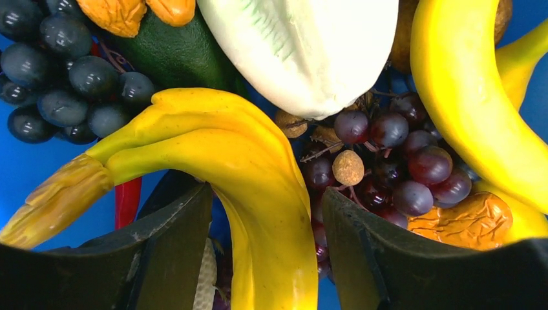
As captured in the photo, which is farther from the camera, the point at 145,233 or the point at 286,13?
the point at 286,13

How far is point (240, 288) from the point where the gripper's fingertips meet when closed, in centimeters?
5.4

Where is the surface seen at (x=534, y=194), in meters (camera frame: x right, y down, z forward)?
(0.134, 0.018, 0.140)

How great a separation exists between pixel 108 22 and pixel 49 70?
31mm

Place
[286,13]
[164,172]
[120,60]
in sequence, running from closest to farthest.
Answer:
[286,13], [120,60], [164,172]

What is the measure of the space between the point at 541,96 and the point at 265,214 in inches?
6.71

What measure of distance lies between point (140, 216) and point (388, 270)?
149 millimetres

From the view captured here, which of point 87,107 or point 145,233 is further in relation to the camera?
point 87,107

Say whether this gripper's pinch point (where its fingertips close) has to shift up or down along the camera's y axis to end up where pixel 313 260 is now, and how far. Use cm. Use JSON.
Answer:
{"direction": "down", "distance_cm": 3.3}

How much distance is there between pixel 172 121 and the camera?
0.117 m

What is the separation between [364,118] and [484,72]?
0.057 metres

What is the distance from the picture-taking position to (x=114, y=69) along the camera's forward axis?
0.414 ft

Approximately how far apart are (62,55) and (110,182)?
0.056m

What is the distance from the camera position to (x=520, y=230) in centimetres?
16.0

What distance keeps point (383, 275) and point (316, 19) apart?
9.8 cm

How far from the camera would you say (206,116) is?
120 mm

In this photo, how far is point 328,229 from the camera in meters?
0.133

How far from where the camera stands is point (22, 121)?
124 millimetres

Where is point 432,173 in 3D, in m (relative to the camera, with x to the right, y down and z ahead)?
(0.081, 0.008, 0.138)

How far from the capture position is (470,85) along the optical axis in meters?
0.125

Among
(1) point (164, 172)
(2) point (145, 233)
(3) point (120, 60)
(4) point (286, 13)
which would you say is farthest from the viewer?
(1) point (164, 172)

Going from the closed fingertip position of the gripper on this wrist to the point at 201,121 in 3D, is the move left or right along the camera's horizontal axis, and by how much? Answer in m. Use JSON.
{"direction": "left", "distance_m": 0.027}

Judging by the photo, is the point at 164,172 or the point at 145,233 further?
the point at 164,172

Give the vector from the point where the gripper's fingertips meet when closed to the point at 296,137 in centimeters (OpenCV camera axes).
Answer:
(2.1, -3.3, 4.0)

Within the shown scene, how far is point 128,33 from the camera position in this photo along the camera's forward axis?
12.2 centimetres

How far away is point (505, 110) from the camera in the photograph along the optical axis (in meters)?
0.128

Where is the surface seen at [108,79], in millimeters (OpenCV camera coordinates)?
(-70, -34, 121)
